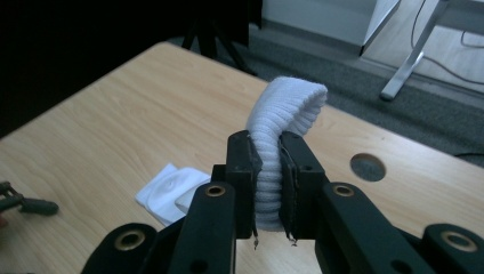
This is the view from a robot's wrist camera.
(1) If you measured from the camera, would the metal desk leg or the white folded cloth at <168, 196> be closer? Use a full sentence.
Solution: Comparing the metal desk leg and the white folded cloth at <168, 196>, the smaller distance from the camera belongs to the white folded cloth.
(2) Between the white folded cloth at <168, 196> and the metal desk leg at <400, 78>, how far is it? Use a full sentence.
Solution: The distance separating the metal desk leg at <400, 78> and the white folded cloth at <168, 196> is roughly 152.5 centimetres.
